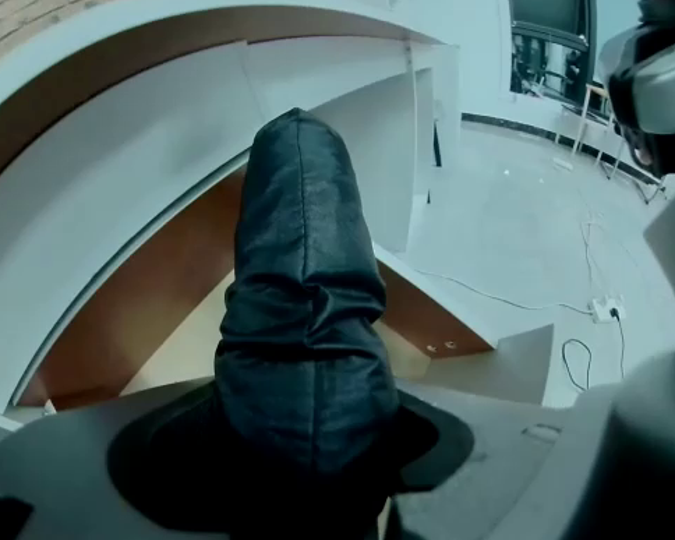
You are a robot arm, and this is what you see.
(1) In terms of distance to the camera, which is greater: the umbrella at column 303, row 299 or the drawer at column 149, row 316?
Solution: drawer
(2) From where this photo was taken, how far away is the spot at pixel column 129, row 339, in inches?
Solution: 5.0
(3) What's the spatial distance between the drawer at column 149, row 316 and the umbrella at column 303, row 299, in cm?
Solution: 16.4
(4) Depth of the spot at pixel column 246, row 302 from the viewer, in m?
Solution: 0.083
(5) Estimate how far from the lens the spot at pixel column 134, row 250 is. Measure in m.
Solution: 0.097
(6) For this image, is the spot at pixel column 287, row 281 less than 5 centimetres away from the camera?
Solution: no
